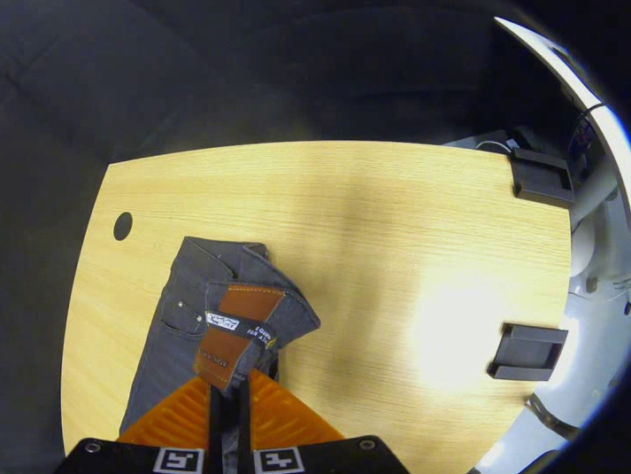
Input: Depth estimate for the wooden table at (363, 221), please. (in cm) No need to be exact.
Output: Approximately 28 cm
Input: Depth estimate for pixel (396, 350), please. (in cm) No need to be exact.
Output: Approximately 23 cm
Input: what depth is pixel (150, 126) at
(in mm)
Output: Approximately 529 mm
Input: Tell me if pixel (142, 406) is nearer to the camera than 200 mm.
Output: No
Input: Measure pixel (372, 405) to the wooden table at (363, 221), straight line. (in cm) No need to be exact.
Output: Approximately 20 cm
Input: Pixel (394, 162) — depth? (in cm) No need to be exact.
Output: Approximately 29 cm
